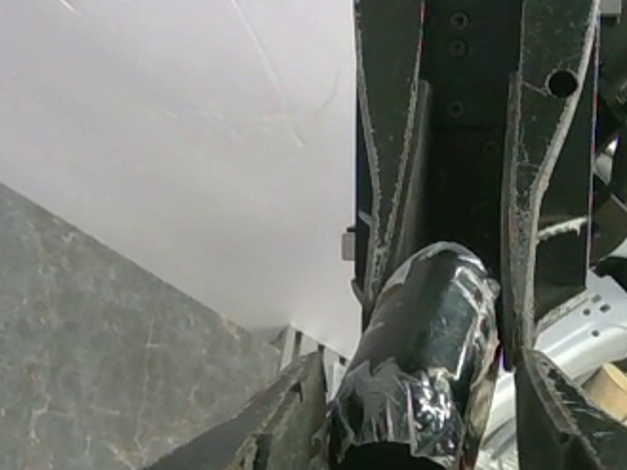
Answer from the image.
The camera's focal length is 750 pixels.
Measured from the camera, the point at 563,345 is 512 millimetres away.
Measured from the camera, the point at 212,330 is 750 millimetres away.
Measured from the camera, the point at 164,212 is 792 millimetres away.
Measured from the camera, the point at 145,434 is 583 millimetres away.
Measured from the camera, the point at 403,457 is 118 millimetres away.
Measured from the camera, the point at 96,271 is 716 millimetres away.
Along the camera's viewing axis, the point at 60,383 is 576 millimetres out.
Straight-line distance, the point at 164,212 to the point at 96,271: 106 millimetres.
